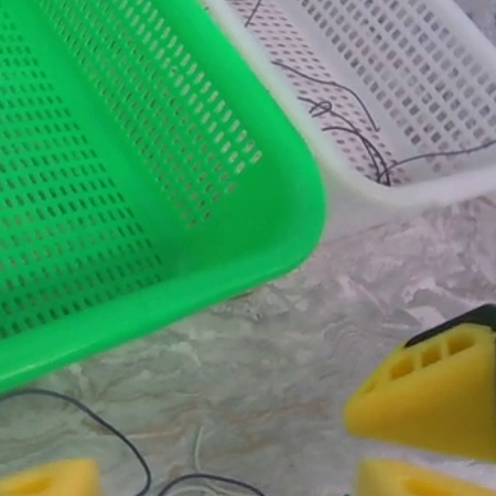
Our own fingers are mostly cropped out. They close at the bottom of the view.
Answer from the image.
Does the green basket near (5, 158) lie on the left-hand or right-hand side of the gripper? left
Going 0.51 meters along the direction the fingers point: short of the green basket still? no
